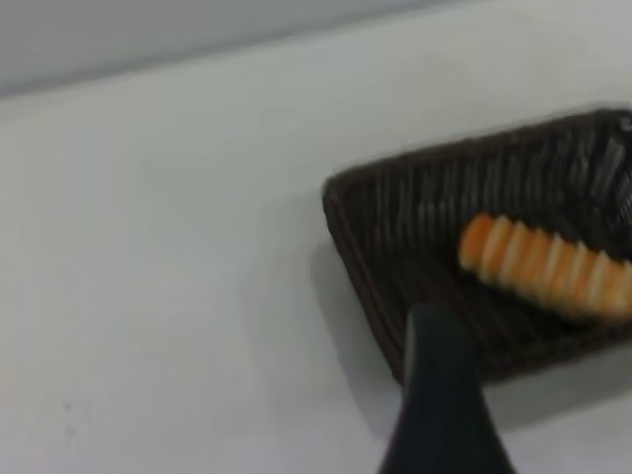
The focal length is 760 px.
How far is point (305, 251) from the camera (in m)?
0.684
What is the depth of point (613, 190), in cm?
68.3
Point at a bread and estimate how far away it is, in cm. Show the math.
Location: (555, 270)
Endpoints: (541, 307), (567, 240)
Apparent size = sqrt((567 - 541)^2 + (307 - 240)^2) = 72 px
True size: about 5.9 cm
Depth = focal length * true size / apparent size = 760 * 5.9 / 72 = 62.3 cm
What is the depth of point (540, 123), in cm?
66.2
